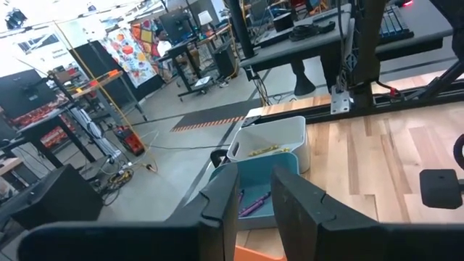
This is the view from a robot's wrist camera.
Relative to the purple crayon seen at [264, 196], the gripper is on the left.
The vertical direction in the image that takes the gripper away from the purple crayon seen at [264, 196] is up.
